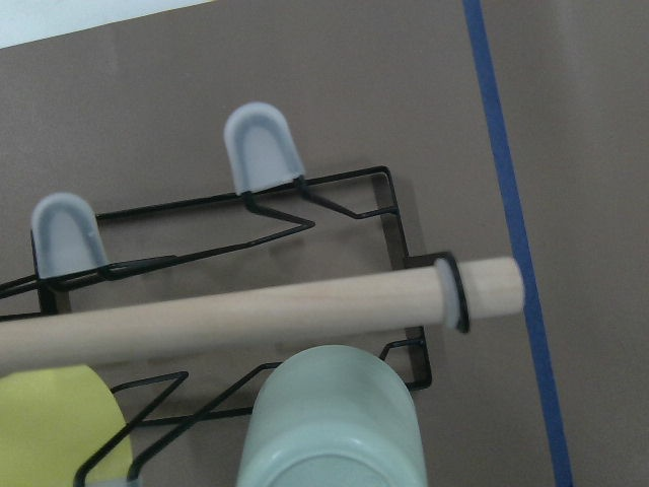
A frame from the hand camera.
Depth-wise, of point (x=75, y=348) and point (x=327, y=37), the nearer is point (x=75, y=348).
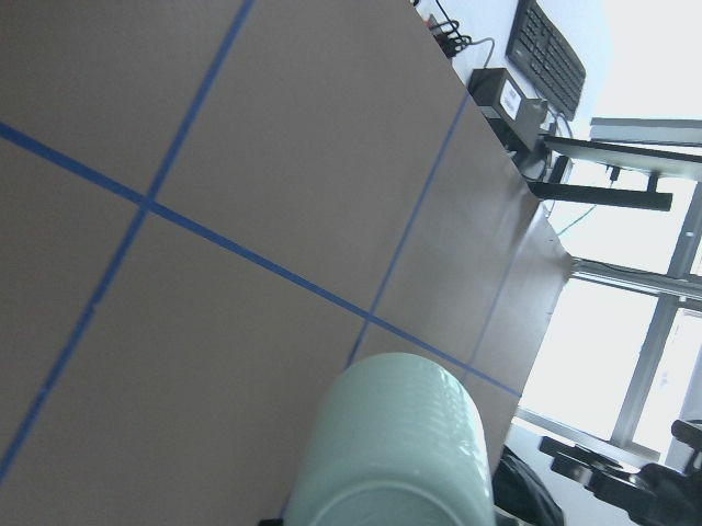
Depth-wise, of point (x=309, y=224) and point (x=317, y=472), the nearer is point (x=317, y=472).
